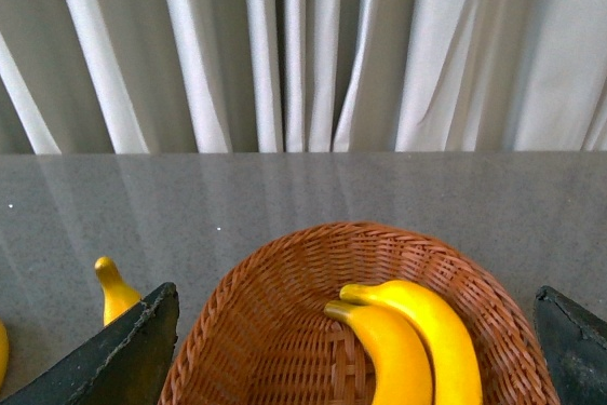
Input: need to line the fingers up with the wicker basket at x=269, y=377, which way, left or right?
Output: left
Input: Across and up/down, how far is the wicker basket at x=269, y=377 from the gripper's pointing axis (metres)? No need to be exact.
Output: 0.05 left, 0.22 down
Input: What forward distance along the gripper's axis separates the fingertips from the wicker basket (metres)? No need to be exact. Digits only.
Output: 0.14
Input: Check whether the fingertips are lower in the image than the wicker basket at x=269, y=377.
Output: no
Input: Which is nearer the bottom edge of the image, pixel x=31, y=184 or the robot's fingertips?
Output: the robot's fingertips
